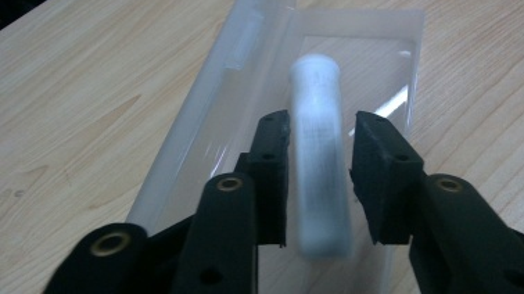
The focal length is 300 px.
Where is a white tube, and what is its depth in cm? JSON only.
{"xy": [320, 93], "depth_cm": 11.1}
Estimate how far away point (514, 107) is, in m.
0.138
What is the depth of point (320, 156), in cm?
9.9
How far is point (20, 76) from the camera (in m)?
0.239
